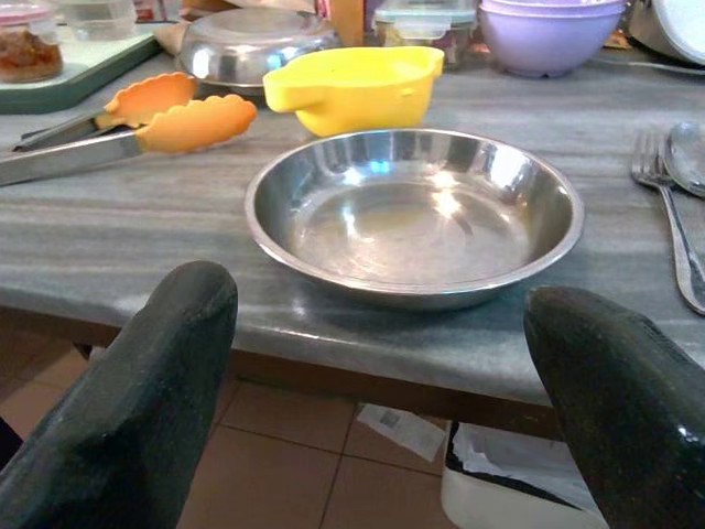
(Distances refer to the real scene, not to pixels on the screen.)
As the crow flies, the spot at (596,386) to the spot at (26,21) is 537 millimetres.
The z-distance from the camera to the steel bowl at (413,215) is 253 millimetres.
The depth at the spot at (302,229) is 234 millimetres.
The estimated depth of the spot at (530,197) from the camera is 238 millimetres.
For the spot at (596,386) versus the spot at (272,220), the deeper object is the spot at (272,220).
